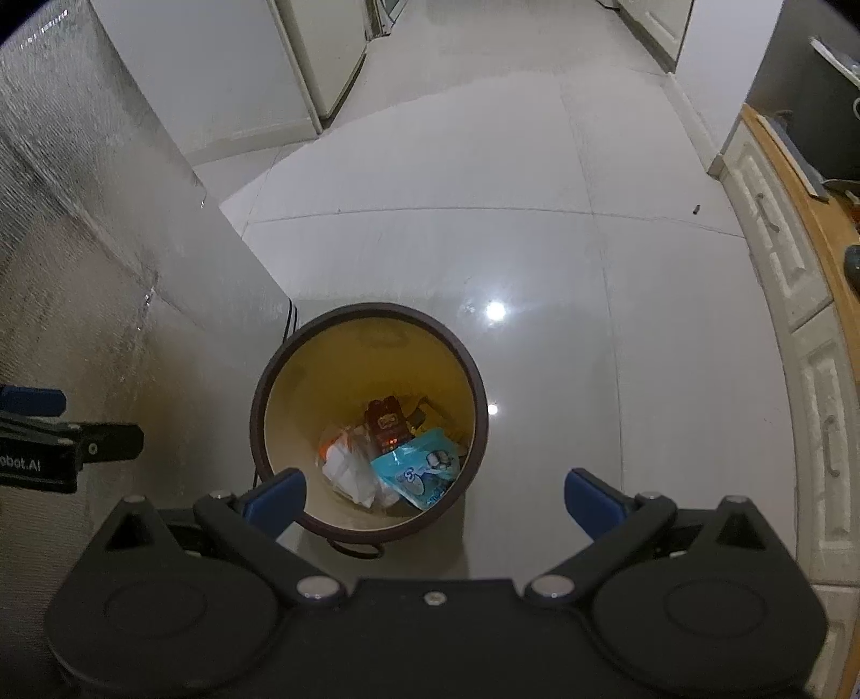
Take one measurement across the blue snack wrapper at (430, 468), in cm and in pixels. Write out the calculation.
Real span ≈ 9.1 cm
Edges: (393, 488), (456, 455)
Span in the image = √((456 - 393)² + (488 - 455)²) = 71 px
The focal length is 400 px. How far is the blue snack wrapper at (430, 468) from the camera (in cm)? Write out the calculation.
Distance = focal length · real span / span in the image = 400 · 9.1 / 71 = 51.3 cm
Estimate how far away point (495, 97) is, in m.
0.92
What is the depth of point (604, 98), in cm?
89.8
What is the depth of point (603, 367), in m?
0.64
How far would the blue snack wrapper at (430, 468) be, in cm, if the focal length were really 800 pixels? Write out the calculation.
Distance = focal length · real span / span in the image = 800 · 9.1 / 71 = 102.5 cm
